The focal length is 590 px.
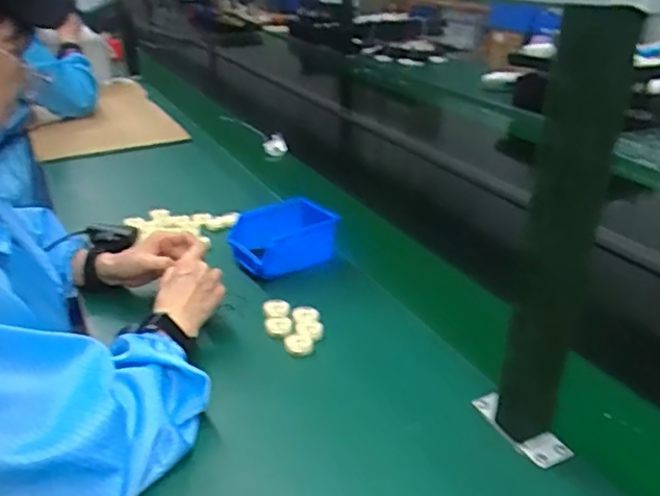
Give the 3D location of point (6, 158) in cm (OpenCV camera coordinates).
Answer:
(-75.4, -20.8, 138.5)

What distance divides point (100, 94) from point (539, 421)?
134.6cm

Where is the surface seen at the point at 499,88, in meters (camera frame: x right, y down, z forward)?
(0.570, -0.539, 2.002)

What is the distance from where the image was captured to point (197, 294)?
70.4 cm

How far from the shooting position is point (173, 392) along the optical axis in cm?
60.0

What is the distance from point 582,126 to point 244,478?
0.43 meters

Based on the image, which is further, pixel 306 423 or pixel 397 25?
pixel 397 25

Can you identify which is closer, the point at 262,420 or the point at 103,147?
the point at 262,420

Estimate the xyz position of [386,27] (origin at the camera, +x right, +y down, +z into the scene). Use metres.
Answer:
(0.249, -0.967, 2.608)

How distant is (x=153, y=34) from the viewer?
228.9 centimetres

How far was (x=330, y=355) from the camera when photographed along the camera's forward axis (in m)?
0.73

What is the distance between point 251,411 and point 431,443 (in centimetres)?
19.1

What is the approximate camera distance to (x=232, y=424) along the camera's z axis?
61.7 cm

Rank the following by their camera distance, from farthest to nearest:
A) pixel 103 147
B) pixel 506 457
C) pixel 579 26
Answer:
1. pixel 103 147
2. pixel 506 457
3. pixel 579 26

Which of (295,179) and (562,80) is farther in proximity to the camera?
(295,179)

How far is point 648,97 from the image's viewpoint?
155.3 centimetres

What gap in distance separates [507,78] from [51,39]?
1381 mm

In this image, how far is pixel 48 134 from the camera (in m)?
1.44

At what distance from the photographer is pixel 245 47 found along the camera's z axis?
8.512 feet

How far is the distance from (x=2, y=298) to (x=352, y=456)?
355mm

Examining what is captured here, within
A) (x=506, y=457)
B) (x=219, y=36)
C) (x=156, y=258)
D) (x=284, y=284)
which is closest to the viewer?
(x=506, y=457)

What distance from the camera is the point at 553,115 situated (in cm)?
47.2

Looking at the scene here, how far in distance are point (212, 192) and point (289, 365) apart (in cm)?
81.9
